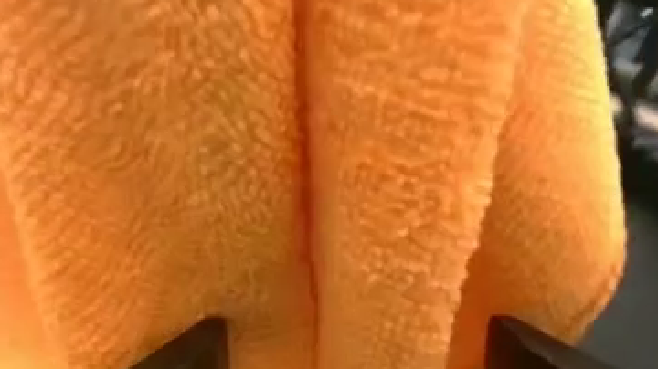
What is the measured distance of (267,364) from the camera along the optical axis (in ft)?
0.34

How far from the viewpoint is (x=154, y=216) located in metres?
0.09

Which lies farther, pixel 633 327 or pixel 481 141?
pixel 633 327

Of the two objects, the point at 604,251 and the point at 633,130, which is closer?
the point at 604,251

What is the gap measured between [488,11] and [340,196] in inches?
1.29

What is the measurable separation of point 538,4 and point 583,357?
52 millimetres

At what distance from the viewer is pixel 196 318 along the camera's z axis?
0.10 meters

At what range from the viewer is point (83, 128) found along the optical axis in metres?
0.09

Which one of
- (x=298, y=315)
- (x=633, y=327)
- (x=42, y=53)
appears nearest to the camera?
(x=42, y=53)

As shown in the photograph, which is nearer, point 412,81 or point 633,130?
point 412,81

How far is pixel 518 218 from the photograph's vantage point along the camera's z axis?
98mm

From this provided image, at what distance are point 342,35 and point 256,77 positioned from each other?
1.4cm

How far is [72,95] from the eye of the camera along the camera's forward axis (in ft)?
0.28

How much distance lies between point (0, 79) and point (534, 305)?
92mm

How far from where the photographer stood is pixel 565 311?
4.06 inches

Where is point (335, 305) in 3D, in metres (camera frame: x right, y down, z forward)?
(0.001, 0.020, 0.096)

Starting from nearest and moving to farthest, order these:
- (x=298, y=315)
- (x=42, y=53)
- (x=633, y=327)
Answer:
(x=42, y=53) < (x=298, y=315) < (x=633, y=327)

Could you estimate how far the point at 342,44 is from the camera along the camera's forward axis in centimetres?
8.5

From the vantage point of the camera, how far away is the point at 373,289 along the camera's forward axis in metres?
0.09

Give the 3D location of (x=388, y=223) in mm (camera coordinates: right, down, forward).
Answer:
(9, 6, 89)

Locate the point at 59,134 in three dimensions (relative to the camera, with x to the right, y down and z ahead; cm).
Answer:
(-4.0, -0.7, 8.6)

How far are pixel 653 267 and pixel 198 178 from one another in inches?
11.04
